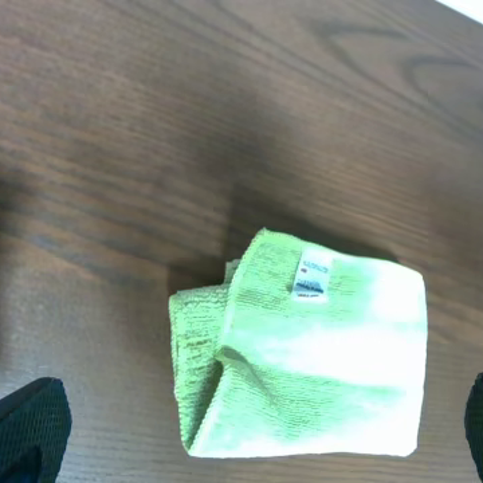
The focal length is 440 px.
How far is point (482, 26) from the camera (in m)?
0.464
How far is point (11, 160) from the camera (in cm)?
25.7
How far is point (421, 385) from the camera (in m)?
0.278
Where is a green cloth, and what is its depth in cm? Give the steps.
Location: (299, 369)
Opposite edges: (297, 239), (299, 452)
Size in pixels = sqrt((299 - 297)^2 + (452 - 239)^2) = 213 px
Actual size ≈ 11.9 cm
Distance = focal length * actual size / size in pixels = 440 * 11.9 / 213 = 24.6 cm
